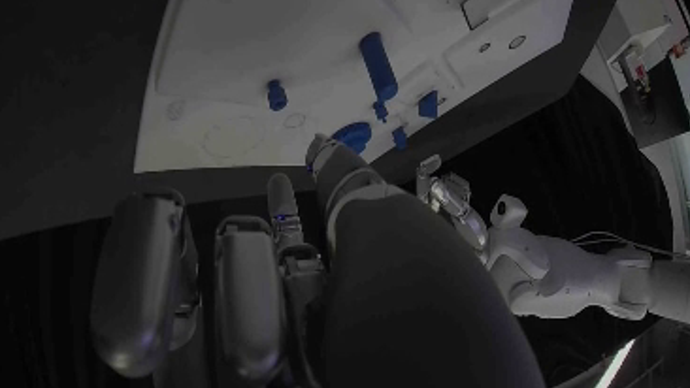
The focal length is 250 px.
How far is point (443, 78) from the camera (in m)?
0.261
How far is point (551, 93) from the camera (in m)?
0.454
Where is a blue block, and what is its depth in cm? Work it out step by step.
Position in the image: (379, 68)
Opposite edges: (367, 34), (390, 98)
Apparent span = sqrt((390 - 367)**2 + (98 - 34)**2) = 68 px
Real span ~ 4.1 cm
Distance from the camera = focal length * real span / apparent span = 250 * 4.1 / 68 = 15.1 cm
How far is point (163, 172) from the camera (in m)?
0.220
